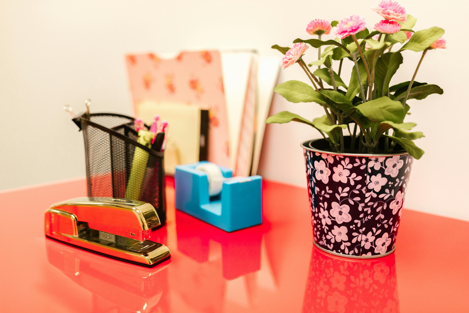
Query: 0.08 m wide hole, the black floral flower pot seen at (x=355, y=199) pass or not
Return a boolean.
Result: false
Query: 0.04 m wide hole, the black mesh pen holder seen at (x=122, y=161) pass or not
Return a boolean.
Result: false
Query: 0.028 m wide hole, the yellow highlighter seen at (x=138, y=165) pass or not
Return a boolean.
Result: true
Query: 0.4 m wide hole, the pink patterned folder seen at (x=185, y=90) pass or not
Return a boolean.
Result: true
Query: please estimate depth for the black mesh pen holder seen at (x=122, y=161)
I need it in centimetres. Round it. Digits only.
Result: 60
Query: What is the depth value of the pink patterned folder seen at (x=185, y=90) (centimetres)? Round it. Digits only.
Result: 82
